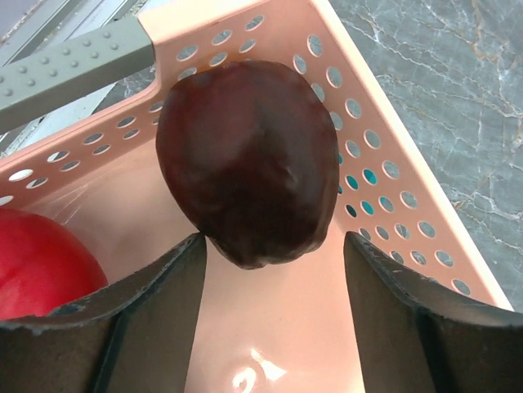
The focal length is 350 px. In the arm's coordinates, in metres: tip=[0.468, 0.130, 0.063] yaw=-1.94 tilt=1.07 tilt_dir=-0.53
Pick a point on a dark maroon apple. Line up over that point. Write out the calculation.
Dark maroon apple: pixel (247, 137)
Where the gripper would land: (275, 241)
Offset right in the image ≈ -0.018 m
Offset up in the image ≈ 0.036 m
Image right, in the arm's axes = (cos(yaw), sin(yaw)) = (cos(-1.94), sin(-1.94)) = (-0.361, -0.933)
Image up, in the arm's axes = (-sin(yaw), cos(yaw)) = (0.933, -0.361)
Move = offset right × image right + offset up × image up = -0.018 × (-0.361, -0.933) + 0.036 × (0.933, -0.361) = (0.040, 0.004) m
Target = tip + move = (0.468, 0.130) + (0.040, 0.004) = (0.508, 0.134) m
Length of the move = √(0.040² + 0.004²) = 0.040 m
Lined up before moving (within 0.02 m)? 0.040 ≥ 0.02, so no
